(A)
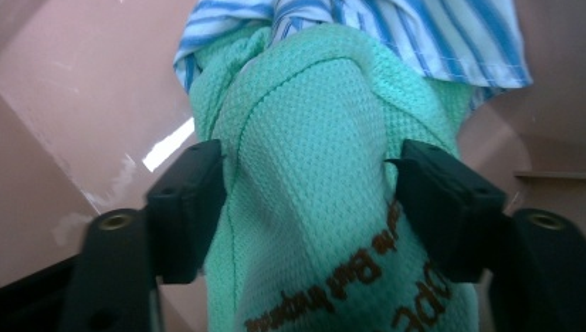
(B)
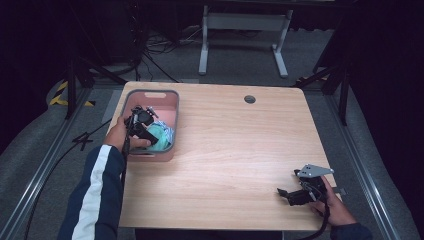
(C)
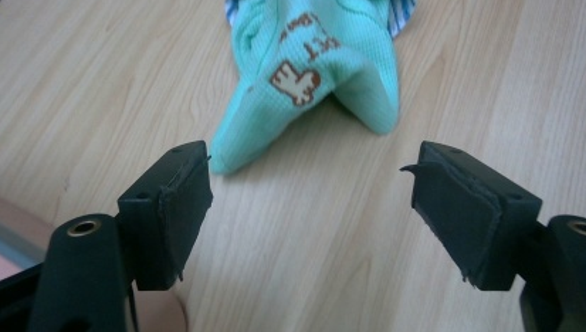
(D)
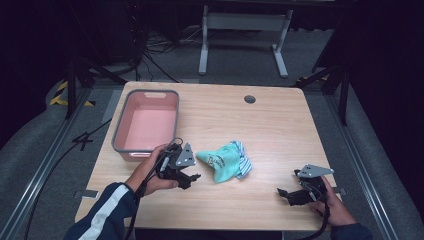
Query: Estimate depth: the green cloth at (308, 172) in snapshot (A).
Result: I'd say 7.6 centimeters.
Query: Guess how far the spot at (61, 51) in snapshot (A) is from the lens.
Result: Looks like 15.4 centimeters.
